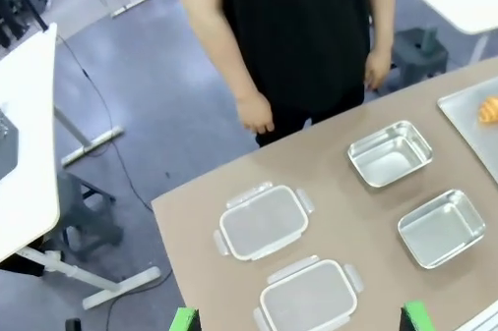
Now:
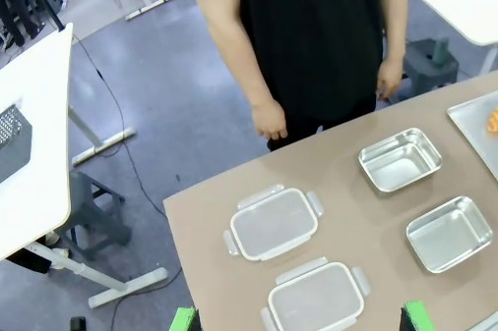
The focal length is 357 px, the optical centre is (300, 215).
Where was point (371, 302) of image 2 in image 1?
[364, 299]
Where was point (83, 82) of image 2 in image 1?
[68, 81]
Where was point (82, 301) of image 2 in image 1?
[76, 302]
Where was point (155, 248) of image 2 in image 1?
[147, 248]
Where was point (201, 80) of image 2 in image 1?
[188, 75]
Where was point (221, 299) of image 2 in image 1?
[213, 300]
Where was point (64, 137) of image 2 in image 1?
[50, 138]
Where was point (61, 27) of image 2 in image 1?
[45, 28]
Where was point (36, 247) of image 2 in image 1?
[28, 251]
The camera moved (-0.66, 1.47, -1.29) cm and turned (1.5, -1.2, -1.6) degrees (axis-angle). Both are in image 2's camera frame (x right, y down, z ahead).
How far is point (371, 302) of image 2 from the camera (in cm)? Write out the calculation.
In image 1: (364, 299)
Lens distortion: small
Corrected for the turn = (364, 299) rotated by (-1.5, 1.2, 1.6) degrees = (370, 311)
Disparity in y = 311 - 302 = 9 px, too small to triangulate
Depth by eye ≈ 74.2 cm
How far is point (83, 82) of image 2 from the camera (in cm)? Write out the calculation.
In image 1: (68, 81)
Lens distortion: too large to triangulate
Depth by eye ≈ 235.9 cm
